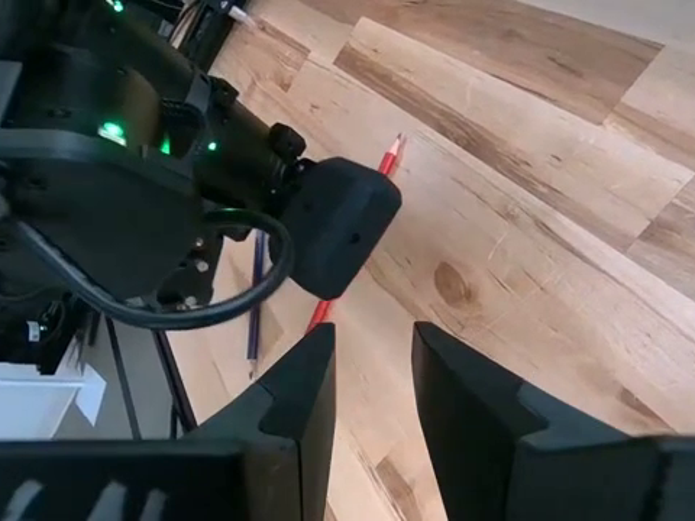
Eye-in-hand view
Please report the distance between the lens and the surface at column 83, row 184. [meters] Around 0.131 meters.
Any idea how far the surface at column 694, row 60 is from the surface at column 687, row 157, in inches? approx 1.8 inches
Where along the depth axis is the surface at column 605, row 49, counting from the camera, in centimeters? About 24.3 centimeters from the camera.
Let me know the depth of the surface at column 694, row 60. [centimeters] Close to 21.4 centimeters.
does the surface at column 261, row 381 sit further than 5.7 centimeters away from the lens Yes.
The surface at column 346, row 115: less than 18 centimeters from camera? No.
